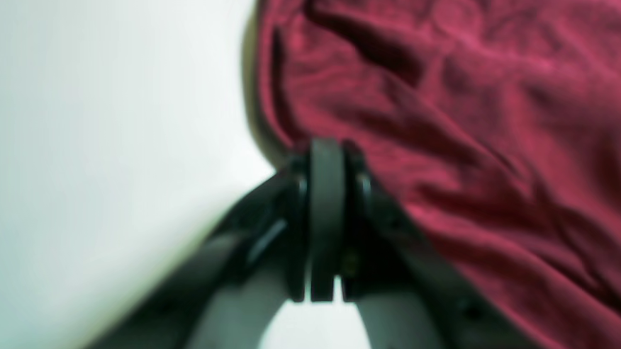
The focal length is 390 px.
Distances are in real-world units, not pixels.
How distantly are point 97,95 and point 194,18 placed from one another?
1.71 inches

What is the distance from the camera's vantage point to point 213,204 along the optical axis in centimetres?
13.0

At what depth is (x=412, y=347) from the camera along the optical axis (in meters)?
0.068

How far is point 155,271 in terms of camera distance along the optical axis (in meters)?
0.121

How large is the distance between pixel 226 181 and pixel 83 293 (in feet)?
0.179

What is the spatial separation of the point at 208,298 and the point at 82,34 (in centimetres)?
11.2

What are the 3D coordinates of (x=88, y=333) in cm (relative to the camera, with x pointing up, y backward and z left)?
(-4.7, -11.3, 6.6)

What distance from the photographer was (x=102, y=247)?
11.9 centimetres

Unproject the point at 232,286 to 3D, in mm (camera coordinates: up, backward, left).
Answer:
(-20, -70, 14)

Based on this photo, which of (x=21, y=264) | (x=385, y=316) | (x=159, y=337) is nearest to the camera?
(x=159, y=337)

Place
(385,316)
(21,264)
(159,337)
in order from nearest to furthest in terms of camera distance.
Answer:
(159,337) → (385,316) → (21,264)

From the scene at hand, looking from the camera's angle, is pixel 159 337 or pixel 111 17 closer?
pixel 159 337

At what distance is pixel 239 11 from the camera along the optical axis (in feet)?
0.484

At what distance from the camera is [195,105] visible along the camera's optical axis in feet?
0.444

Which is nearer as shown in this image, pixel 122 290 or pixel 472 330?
pixel 472 330

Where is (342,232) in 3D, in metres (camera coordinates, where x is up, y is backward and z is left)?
(-0.015, -0.100, -0.008)

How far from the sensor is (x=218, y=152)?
0.134m

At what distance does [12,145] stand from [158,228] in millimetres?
50

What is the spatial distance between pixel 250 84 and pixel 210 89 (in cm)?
1.5

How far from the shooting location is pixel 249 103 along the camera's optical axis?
0.141m

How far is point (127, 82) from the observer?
131mm
